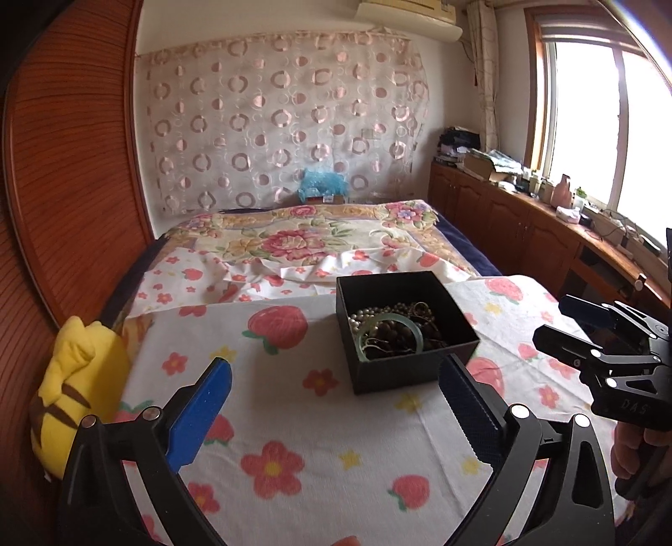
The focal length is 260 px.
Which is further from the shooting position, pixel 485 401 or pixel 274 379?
pixel 274 379

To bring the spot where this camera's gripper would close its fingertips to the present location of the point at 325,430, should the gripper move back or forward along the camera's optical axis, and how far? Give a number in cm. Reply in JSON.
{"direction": "forward", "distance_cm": 7.9}

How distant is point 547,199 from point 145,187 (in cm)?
300.4

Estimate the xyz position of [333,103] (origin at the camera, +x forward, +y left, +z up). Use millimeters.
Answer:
(1615, 18, 1385)

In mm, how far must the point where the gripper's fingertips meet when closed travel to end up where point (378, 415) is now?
134

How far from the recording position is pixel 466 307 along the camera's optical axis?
350mm

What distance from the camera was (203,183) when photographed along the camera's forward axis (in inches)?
68.83

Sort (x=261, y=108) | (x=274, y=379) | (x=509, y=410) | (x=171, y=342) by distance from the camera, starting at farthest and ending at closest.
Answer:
(x=261, y=108)
(x=171, y=342)
(x=274, y=379)
(x=509, y=410)

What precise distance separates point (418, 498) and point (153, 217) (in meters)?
2.425

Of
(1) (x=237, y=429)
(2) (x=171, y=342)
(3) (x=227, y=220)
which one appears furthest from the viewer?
(3) (x=227, y=220)

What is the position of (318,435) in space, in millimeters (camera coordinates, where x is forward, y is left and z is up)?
(205, 15, -135)

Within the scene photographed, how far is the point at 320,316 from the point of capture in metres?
0.333

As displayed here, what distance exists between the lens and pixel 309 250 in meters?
1.046

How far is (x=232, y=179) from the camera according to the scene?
1.799 meters

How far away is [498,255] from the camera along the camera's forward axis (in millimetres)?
1449

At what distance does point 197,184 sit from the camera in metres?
1.743

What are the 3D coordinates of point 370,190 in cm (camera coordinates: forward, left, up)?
(205.9, -29.4, 79.9)

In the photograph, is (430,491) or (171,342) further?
(171,342)

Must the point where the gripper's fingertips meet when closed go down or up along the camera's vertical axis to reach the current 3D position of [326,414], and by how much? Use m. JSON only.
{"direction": "down", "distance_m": 0.087}

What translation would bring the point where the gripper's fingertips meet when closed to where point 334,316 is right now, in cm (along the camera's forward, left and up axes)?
(20.3, 0.1, -0.6)

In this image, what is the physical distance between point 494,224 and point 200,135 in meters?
2.201

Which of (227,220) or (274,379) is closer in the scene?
(274,379)

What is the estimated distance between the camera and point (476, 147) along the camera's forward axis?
1.694 m

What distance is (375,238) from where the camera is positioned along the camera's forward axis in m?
1.142

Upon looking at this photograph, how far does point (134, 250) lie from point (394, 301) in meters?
1.125

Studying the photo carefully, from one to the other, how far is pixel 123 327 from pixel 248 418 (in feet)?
1.588

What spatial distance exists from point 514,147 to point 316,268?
187.1cm
